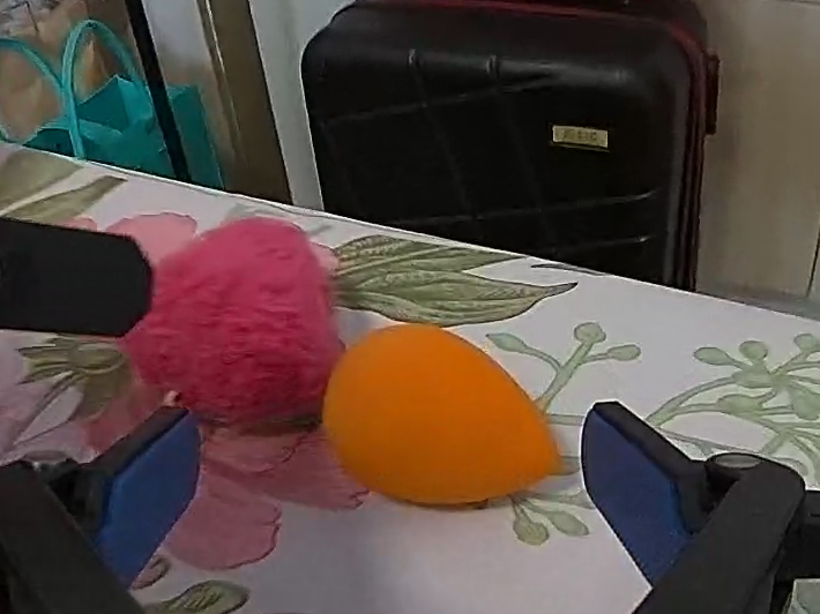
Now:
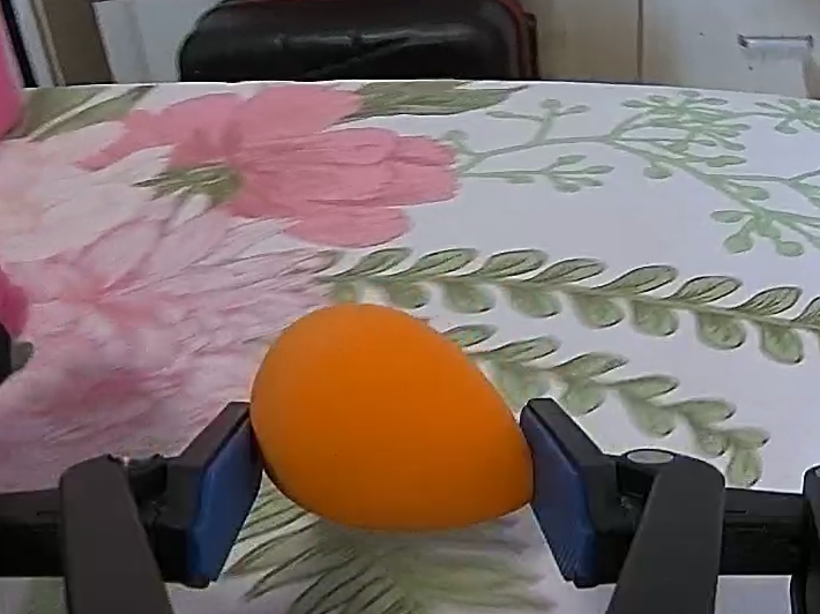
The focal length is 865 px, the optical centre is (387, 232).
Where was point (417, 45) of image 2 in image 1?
[567, 84]
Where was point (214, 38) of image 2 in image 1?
[342, 42]
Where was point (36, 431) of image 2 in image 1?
out of view
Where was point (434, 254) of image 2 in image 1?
[283, 611]
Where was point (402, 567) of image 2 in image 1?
out of view
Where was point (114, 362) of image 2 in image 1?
out of view
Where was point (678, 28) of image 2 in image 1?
out of view
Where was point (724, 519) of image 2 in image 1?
on the gripper
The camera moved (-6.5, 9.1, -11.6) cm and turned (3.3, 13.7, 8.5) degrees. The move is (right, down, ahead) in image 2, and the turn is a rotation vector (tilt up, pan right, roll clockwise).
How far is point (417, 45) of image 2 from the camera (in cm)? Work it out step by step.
Same point in image 1: (567, 84)
Lens distortion: small
Without the rotation = (567, 84) rotated by (-3.3, -13.7, -8.5) degrees = (338, 128)
Disparity in y = 128 − 45 = 83 px
Pixels from centre = 128 − 232 = -104 px
Depth = (focal length × move down − pixels from centre × move ahead) ÷ disparity = (865 × 9.1 − (-104) × (-11.6)) ÷ 83 = (7871.5 − 1206.4) ÷ 83 = 6665.1 ÷ 83 = 80.3 cm
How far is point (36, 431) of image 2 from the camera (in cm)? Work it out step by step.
Same point in image 1: out of view, so can't triangulate
Estimated depth ≈ 22.7 cm
